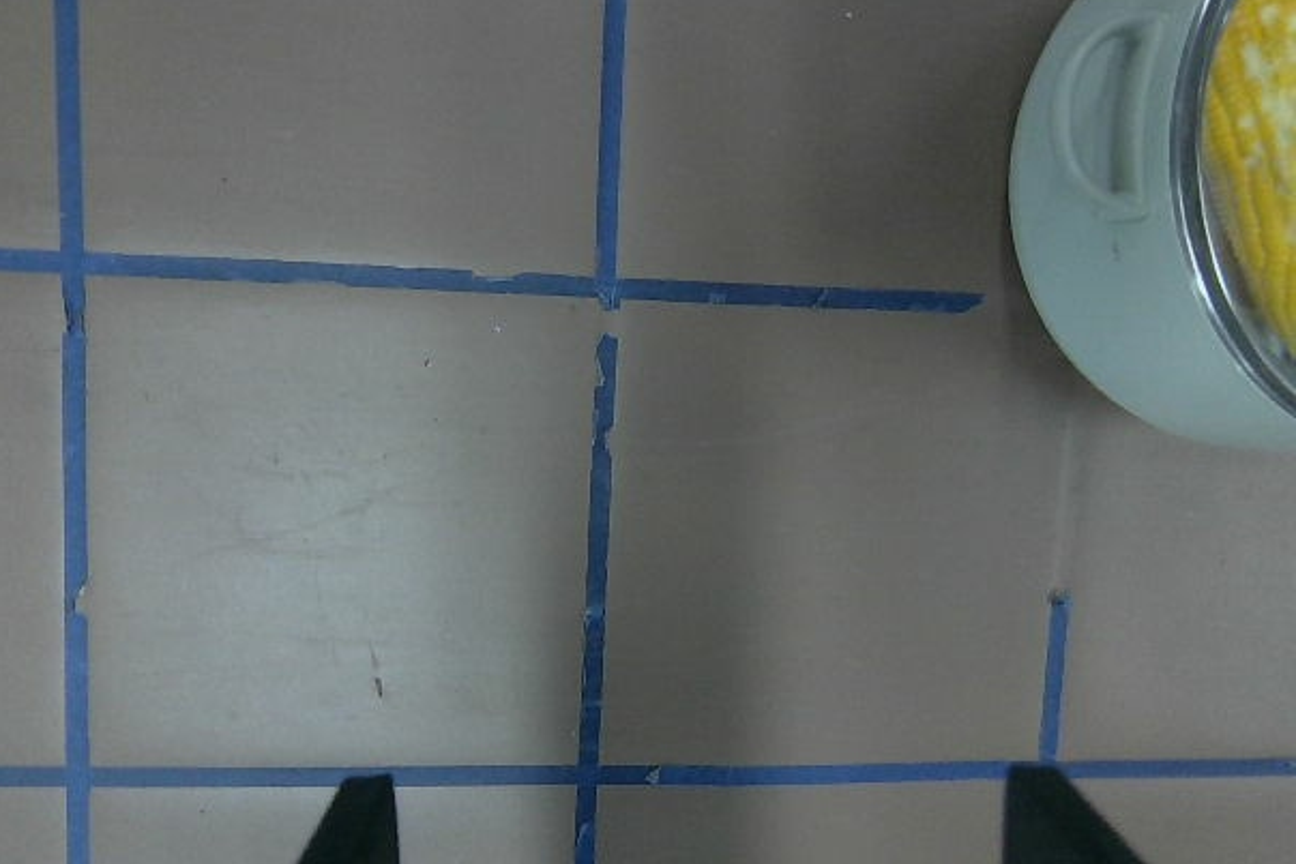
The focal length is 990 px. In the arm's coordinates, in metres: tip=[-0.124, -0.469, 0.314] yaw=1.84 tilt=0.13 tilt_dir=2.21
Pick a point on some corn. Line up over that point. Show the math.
Corn: at (1249, 93)
Going straight down, the gripper lands at: (569, 516)
Gap right in the image ≈ 0.269 m
Gap up in the image ≈ 0.174 m
Image right, in the arm's axes = (cos(yaw), sin(yaw)) = (cos(1.84), sin(1.84)) = (-0.266, 0.964)
Image up, in the arm's axes = (-sin(yaw), cos(yaw)) = (-0.964, -0.266)
Move = gap right × image right + gap up × image up = 0.269 × (-0.266, 0.964) + 0.174 × (-0.964, -0.266) = (-0.239, 0.213) m
Target = tip + move = (-0.124, -0.469) + (-0.239, 0.213) = (-0.363, -0.256) m
Distance to move = √((-0.239)² + 0.213²) = 0.320 m
Already lined up (within 0.02 m)? 0.320 ≥ 0.02, so no
